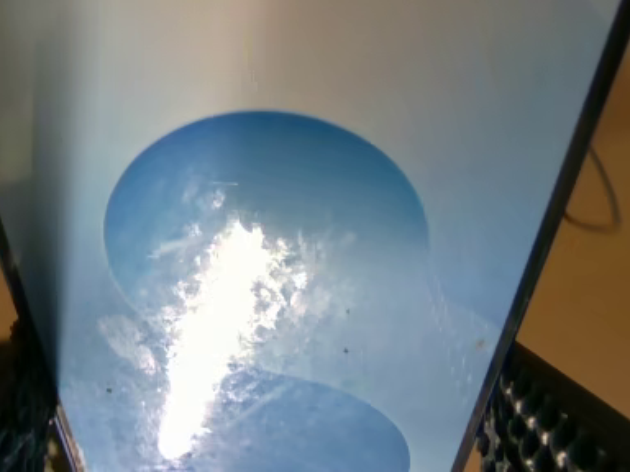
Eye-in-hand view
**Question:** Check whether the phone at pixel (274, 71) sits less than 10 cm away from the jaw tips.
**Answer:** yes

